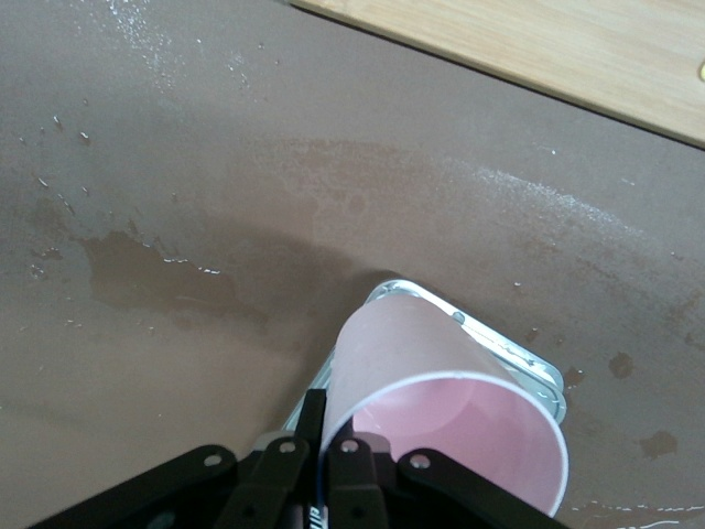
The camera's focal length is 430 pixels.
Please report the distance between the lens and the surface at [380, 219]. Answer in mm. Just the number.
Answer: 273
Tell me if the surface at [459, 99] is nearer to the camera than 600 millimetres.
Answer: Yes
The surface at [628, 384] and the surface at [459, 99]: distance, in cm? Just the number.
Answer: 23.2
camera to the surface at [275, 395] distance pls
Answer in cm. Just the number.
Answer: 31.1
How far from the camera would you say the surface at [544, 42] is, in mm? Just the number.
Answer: 229
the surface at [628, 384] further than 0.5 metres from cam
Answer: No
